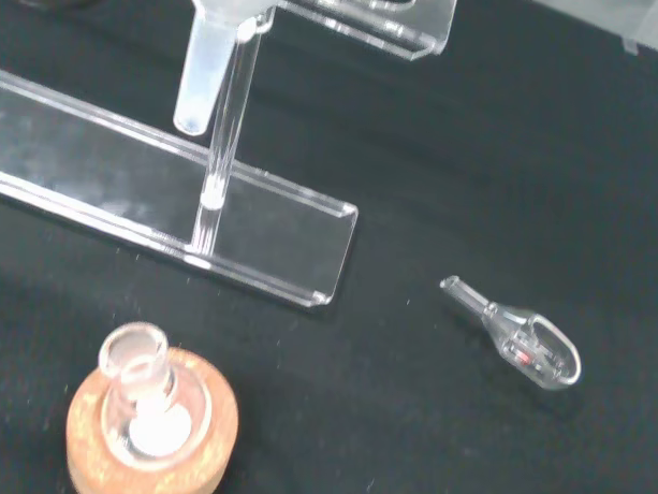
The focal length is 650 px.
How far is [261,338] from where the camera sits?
1.294ft

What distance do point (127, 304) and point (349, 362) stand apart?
13.7 centimetres

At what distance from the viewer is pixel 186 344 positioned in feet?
1.239

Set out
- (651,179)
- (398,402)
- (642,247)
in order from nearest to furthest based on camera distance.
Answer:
(398,402) → (642,247) → (651,179)

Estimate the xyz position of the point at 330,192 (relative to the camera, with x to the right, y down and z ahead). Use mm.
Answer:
(1, -42, 501)

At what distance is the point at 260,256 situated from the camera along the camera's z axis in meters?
0.437

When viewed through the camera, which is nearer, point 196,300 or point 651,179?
point 196,300

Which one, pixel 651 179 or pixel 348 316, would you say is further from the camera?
pixel 651 179

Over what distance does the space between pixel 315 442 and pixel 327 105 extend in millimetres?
317

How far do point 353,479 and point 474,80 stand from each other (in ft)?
1.537

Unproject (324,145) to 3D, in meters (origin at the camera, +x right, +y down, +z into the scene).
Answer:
(-0.004, -0.084, 0.539)

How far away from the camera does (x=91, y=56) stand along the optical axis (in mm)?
527

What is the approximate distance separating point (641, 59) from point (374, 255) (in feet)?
1.906

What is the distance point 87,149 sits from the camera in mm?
457

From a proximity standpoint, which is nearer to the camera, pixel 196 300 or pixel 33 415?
pixel 33 415

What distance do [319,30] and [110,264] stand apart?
0.368 m

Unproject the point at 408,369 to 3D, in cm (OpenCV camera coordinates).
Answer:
(5.0, 7.7, 41.1)

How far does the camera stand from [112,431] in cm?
29.4

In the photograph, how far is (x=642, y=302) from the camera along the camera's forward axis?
0.522 meters

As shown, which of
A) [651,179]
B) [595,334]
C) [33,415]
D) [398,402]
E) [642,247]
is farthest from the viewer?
[651,179]

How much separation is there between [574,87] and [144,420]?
0.623 meters

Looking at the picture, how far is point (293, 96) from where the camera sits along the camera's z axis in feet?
1.877

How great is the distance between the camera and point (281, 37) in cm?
63.2
